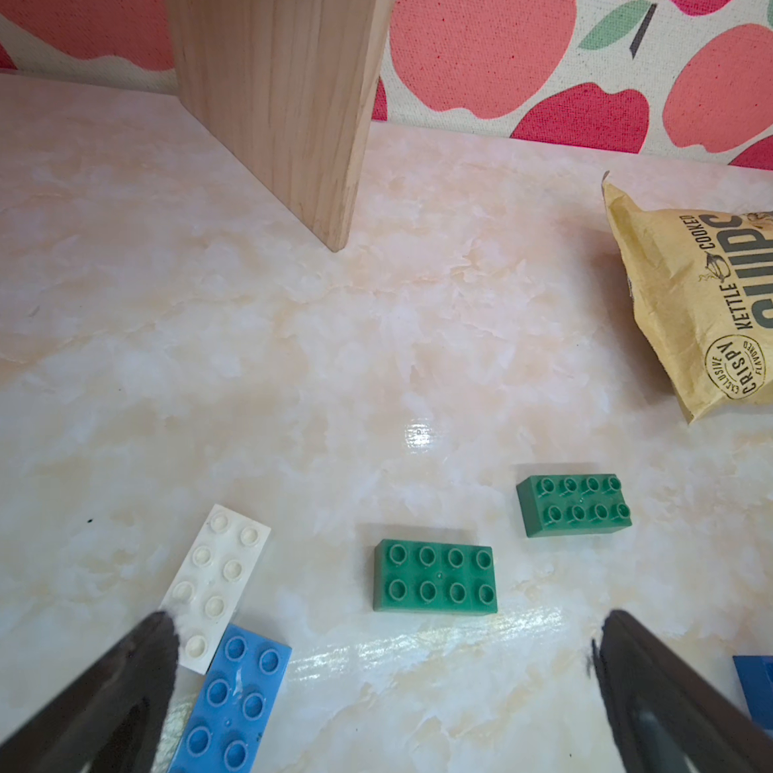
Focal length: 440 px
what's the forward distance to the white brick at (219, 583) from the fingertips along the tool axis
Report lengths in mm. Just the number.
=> 85
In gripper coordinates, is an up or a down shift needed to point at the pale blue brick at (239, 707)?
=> down
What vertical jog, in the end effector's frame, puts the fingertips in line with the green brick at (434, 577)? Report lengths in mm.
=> down by 106
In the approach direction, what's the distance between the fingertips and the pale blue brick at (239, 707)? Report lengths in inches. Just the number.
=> 1.9
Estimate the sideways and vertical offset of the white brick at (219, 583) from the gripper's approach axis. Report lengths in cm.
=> left by 8.2, down by 8.8
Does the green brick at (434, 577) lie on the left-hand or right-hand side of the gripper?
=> right
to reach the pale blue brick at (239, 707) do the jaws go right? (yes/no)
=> No.
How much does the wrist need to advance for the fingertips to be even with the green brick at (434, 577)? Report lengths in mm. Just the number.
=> 103
